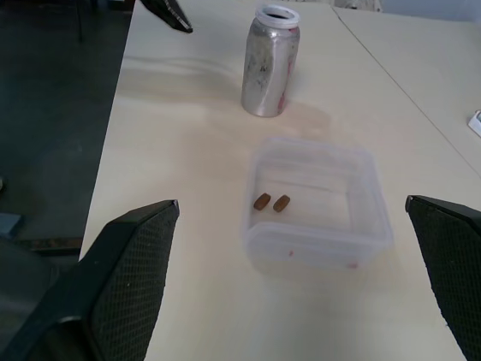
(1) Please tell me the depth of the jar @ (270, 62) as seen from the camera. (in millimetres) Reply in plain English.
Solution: The jar @ (270, 62) is at a depth of 375 mm.
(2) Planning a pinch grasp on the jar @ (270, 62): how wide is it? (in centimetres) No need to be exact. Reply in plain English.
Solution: The physical width of the jar @ (270, 62) comes out to 6 cm.
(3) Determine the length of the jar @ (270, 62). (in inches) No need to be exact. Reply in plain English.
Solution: The true length of the jar @ (270, 62), not its pixel size, is 5 in.
